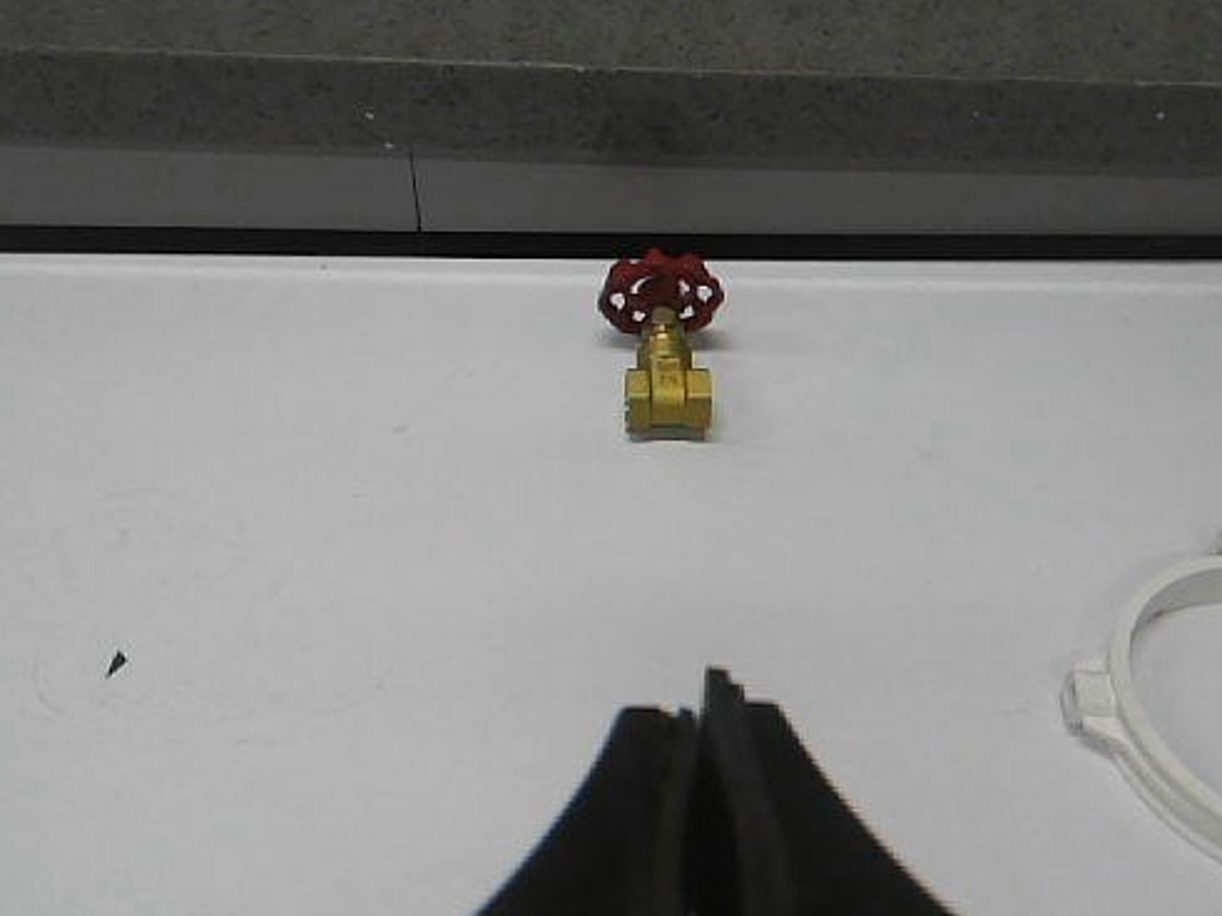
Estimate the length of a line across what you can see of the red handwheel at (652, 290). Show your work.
True size ≈ 5.1 cm
Endpoints: (600, 294), (719, 285)
Size in pixels = √((719 - 600)² + (294 - 285)²) = 119 px
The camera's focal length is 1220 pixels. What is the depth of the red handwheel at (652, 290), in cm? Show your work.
Depth = focal length · true size / size in pixels = 1220 · 5.1 / 119 = 52.3 cm
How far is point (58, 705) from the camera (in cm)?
39.4
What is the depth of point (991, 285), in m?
0.572
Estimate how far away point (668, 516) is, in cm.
46.6
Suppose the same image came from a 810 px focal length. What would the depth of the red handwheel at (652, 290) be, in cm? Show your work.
Depth = focal length · true size / size in pixels = 810 · 5.1 / 119 = 34.7 cm
